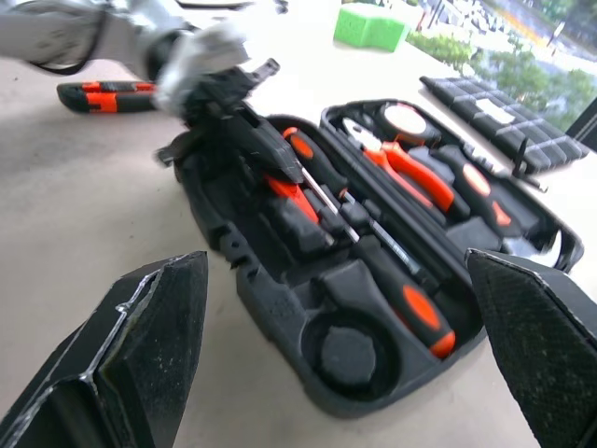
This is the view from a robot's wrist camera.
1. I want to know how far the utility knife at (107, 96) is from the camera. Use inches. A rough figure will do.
12 inches
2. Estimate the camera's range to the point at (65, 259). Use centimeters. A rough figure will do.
23 centimeters
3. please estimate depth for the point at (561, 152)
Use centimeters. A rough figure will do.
43 centimeters
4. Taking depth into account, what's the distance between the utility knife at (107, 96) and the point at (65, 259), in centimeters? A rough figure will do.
16 centimeters
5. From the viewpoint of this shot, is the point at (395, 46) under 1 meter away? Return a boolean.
True
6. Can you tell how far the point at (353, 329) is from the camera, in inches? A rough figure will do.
9 inches
